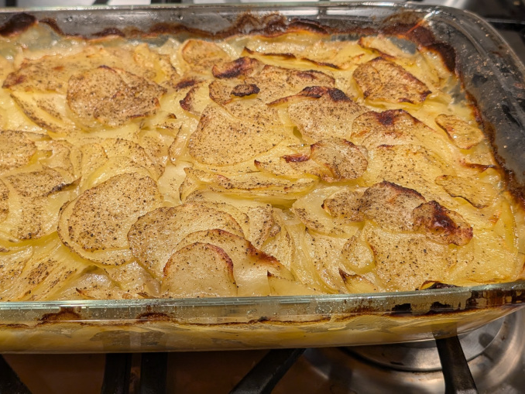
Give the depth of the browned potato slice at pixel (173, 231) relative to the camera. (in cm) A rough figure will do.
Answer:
It's 26 cm away.
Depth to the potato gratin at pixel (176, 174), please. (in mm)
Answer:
Around 298 mm.
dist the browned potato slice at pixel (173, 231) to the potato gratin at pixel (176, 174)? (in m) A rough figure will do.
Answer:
Roughly 0.05 m.
